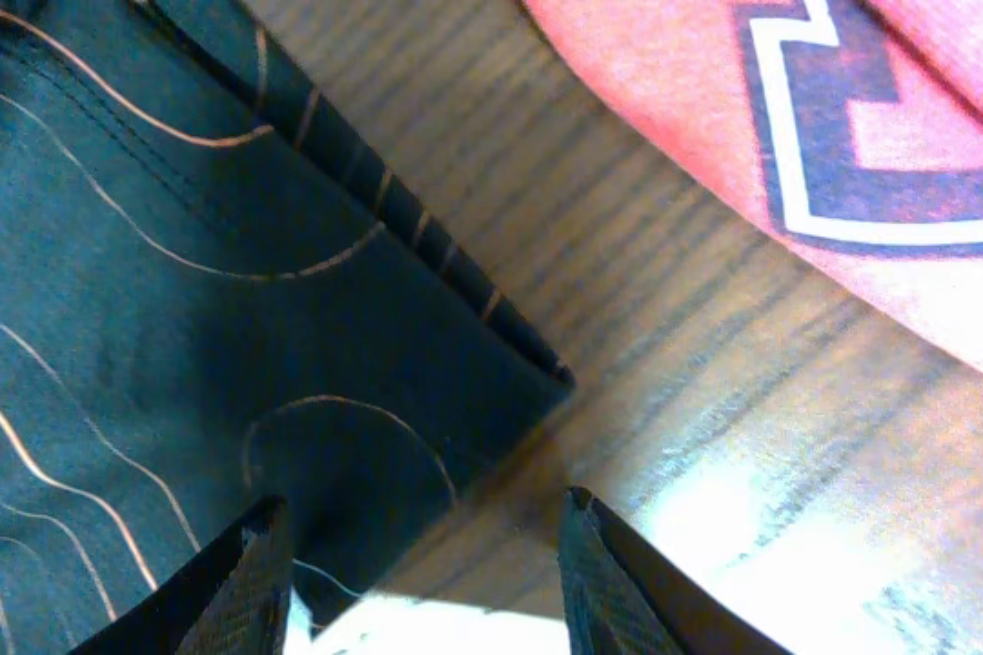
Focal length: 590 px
In the image from the wrist camera, what shift lines the gripper up on the cloth at pixel (823, 102)? Give it in m.
Answer:
0.053m right, 0.066m up.
How far does the TCP still need to travel forward to reach the level of the cloth at pixel (823, 102)? Give it in m.
Answer:
0.011m.
